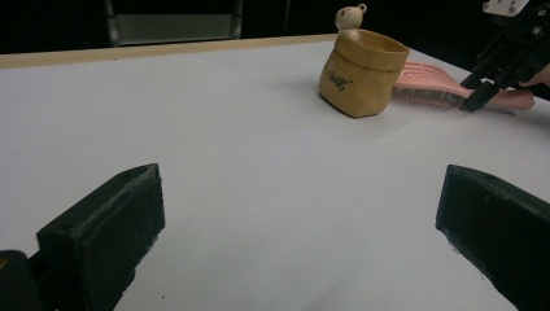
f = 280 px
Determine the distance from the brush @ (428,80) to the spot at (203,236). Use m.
0.351 m
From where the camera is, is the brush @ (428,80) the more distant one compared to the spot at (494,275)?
yes
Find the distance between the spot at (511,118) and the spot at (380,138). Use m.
0.256 m
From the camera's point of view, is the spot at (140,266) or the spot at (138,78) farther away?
the spot at (138,78)
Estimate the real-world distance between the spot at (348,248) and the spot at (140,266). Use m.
0.123 m
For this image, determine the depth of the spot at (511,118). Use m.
0.404 m
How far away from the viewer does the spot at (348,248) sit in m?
0.182 m
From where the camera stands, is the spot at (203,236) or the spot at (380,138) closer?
the spot at (203,236)
